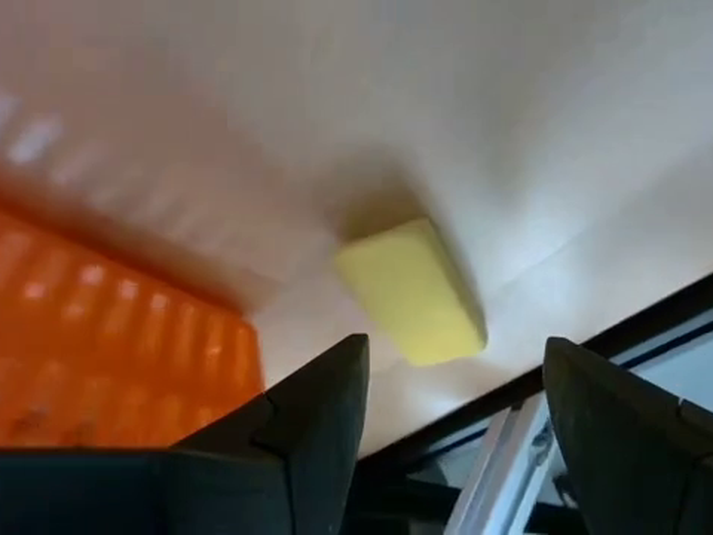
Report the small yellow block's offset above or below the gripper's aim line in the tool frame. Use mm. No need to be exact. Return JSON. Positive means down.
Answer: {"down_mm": -18}
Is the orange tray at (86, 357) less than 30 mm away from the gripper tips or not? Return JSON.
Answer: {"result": false}
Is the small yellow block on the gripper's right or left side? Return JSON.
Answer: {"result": "left"}
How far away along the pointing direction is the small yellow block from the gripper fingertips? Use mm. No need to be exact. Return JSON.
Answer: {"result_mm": 8}
